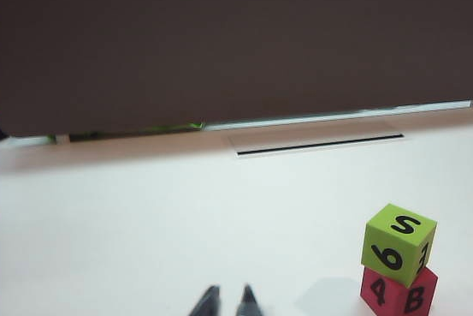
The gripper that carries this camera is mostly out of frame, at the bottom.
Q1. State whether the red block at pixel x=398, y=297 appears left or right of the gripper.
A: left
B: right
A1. B

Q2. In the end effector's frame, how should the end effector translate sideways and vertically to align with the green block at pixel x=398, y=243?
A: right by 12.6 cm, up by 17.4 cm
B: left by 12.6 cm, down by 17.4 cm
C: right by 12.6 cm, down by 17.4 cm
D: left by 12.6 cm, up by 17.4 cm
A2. C

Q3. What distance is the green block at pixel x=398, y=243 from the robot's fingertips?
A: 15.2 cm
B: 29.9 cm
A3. B

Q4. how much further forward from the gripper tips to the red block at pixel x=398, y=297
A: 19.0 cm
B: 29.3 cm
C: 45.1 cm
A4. A

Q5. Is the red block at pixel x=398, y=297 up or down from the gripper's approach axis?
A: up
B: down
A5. B

